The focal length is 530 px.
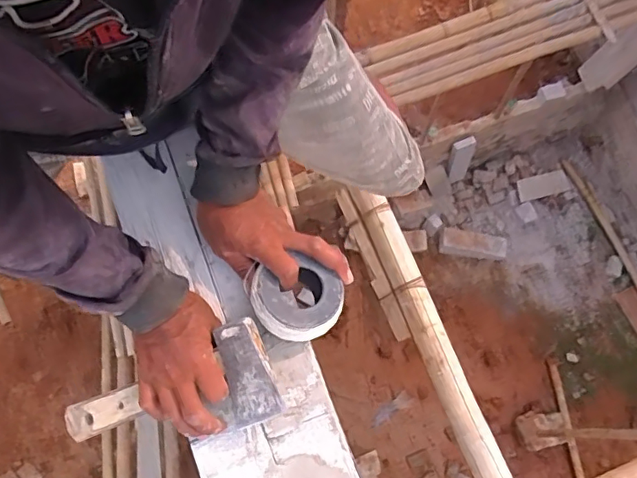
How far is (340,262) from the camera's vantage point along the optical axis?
0.521 metres

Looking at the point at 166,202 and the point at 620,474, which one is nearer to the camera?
the point at 166,202

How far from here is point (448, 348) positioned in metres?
1.075

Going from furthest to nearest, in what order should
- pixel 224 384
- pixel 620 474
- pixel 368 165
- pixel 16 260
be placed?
pixel 620 474
pixel 368 165
pixel 224 384
pixel 16 260

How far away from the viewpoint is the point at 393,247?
1131 millimetres

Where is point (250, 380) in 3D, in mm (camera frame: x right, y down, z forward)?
(-64, 133, 484)

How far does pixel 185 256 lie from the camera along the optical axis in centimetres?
56.0

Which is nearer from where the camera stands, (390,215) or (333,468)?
(333,468)

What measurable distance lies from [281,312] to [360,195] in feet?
2.326

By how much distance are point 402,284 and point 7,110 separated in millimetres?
910

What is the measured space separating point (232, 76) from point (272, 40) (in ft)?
0.195

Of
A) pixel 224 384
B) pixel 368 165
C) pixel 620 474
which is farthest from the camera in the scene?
pixel 620 474

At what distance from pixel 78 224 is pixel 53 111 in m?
0.141

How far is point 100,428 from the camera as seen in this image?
1.694 ft

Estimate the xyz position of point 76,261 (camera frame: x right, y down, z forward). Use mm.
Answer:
(-197, 19, 424)

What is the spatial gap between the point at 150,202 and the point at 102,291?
14.4 cm

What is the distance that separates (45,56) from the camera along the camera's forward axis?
0.733 feet

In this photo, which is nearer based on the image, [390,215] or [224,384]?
[224,384]

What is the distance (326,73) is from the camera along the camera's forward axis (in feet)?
1.938

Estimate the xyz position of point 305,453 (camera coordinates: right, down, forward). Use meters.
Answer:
(-0.013, 0.217, 0.518)

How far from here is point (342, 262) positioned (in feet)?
1.708

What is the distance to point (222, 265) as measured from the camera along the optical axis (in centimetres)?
56.2

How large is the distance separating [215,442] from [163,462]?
6.617 feet
